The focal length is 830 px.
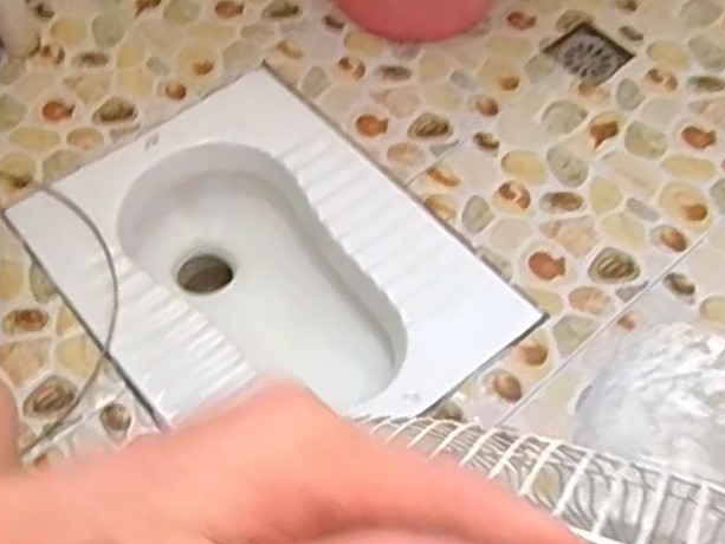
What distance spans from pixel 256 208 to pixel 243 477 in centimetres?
100.6

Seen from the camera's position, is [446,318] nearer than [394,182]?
Yes

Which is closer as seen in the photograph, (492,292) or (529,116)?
(492,292)

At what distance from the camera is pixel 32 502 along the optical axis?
0.615 ft

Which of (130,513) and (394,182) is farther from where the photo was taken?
(394,182)

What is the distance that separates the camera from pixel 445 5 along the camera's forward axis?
1138 millimetres

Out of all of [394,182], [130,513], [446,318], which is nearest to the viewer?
[130,513]

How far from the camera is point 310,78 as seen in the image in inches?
45.49

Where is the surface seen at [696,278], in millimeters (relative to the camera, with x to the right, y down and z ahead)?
(384, 11, 1014)

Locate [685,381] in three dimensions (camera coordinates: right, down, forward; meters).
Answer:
(0.159, 0.056, 0.429)

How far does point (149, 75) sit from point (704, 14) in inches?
31.18

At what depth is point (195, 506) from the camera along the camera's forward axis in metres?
0.178

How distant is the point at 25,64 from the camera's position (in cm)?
113.4

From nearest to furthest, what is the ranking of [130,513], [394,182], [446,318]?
[130,513], [446,318], [394,182]

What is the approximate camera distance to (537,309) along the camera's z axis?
974 mm

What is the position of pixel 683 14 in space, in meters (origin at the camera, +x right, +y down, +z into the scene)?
(0.450, -0.362, 1.270)

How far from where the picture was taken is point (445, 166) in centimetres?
108.4

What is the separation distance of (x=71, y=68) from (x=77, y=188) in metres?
0.211

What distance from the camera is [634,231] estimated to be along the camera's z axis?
1051 millimetres

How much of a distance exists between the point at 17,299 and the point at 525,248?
1.967 ft

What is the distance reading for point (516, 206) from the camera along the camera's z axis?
1.056m

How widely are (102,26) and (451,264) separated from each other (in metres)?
0.606

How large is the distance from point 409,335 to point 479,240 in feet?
0.528
